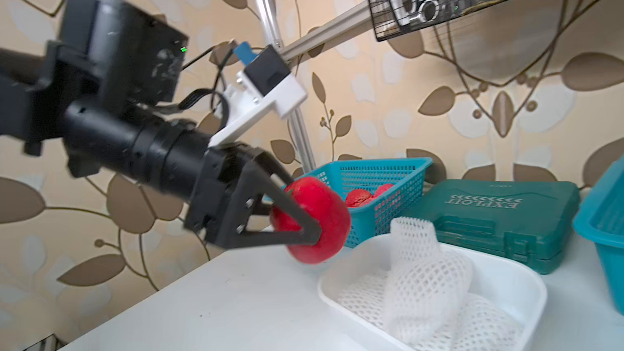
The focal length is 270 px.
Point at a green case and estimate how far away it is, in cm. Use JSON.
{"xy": [510, 219], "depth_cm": 39.9}
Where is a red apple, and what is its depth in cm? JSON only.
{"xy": [314, 196], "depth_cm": 25.4}
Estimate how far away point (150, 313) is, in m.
0.567
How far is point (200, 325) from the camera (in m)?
0.479
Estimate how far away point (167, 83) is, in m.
0.241
